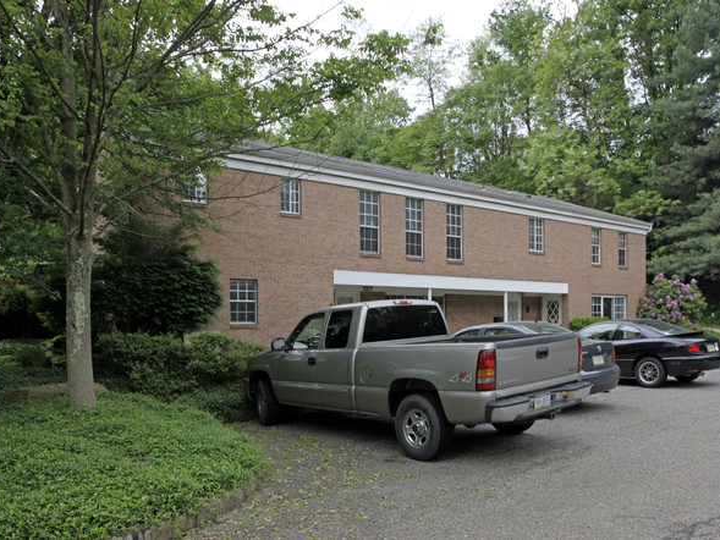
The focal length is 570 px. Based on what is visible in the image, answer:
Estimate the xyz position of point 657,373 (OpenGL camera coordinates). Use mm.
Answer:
(6054, -2104, -11647)

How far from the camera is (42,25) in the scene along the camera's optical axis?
7.25 metres

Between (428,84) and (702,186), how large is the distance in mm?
21721

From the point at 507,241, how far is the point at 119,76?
18487 millimetres

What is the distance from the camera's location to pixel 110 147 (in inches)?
287

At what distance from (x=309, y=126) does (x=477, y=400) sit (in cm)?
487

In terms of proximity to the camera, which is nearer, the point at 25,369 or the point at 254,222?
the point at 25,369

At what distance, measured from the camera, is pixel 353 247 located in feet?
61.1

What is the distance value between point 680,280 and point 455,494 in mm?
30706

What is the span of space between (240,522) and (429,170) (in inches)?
1443

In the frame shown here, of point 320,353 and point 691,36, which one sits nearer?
point 320,353

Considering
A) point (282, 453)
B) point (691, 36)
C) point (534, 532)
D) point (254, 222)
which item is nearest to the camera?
point (534, 532)

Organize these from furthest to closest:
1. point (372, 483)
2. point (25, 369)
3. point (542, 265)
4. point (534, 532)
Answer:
1. point (542, 265)
2. point (25, 369)
3. point (372, 483)
4. point (534, 532)

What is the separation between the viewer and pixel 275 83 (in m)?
8.44

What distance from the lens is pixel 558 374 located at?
22.2ft

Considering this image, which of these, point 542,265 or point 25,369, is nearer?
point 25,369

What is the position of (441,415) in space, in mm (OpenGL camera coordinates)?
(915, -1630, -6394)

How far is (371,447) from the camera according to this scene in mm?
7191

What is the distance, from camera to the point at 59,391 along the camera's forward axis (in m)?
9.08

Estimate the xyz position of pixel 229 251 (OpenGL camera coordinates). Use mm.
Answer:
(-3613, 525, -15864)

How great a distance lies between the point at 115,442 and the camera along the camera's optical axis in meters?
6.08

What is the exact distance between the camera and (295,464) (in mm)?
6457

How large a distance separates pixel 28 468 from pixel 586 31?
135 feet
